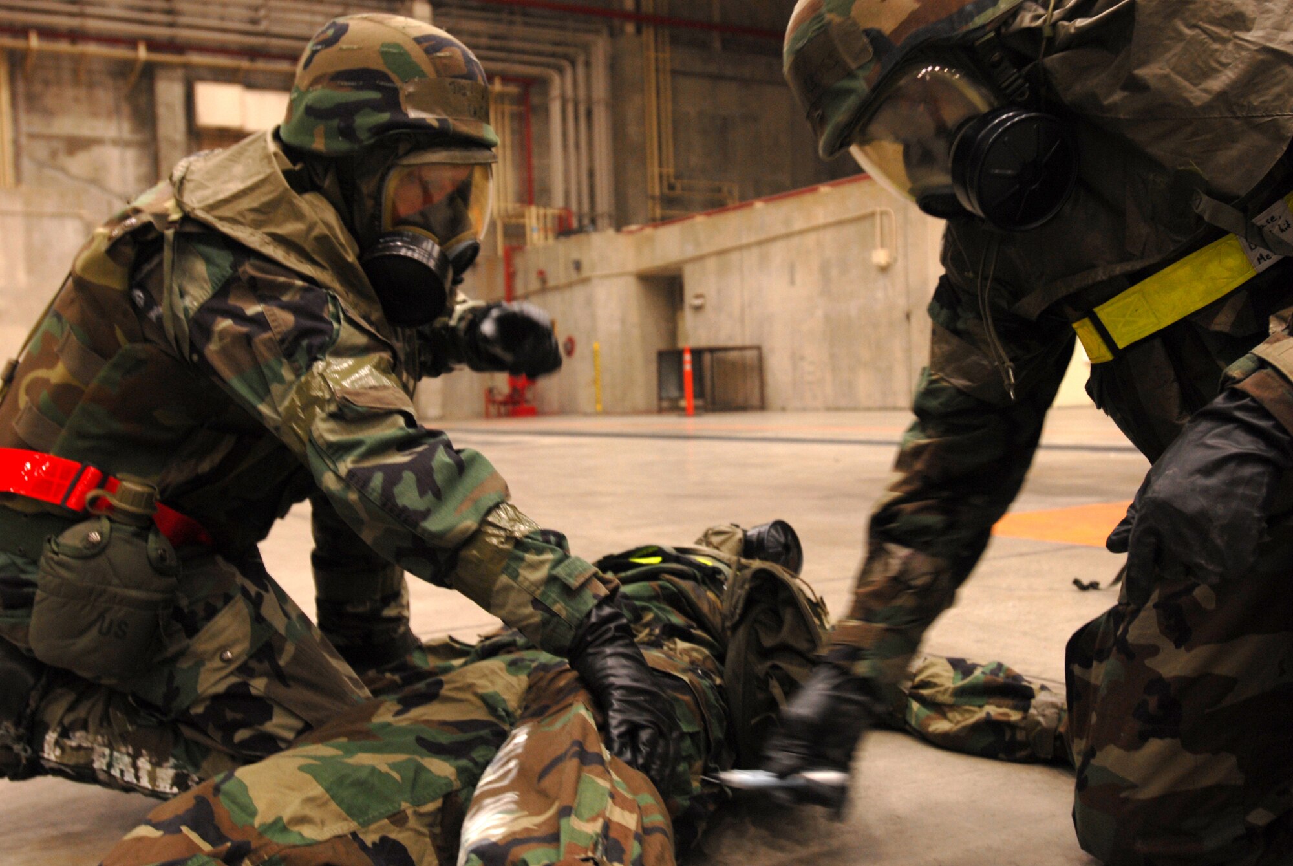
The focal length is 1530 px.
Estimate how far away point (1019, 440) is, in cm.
187.1
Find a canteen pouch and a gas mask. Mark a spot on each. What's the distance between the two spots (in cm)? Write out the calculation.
Canteen pouch: pixel (103, 599), depth ≈ 181.6 cm
Gas mask: pixel (966, 149), depth ≈ 169.1 cm
Offset in the image plane ≈ 111.7 cm
Depth offset = 181.6 - 169.1 = 12.5 cm
Distance = √(offset in the image plane² + depth offset²) = √(111.7² + 12.5²) = 112.4 cm
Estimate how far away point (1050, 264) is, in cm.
177.4
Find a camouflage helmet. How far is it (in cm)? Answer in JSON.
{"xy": [384, 85], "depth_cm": 190.9}
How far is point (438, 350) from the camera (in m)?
2.431
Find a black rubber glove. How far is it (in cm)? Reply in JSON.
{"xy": [626, 694], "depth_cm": 167.0}
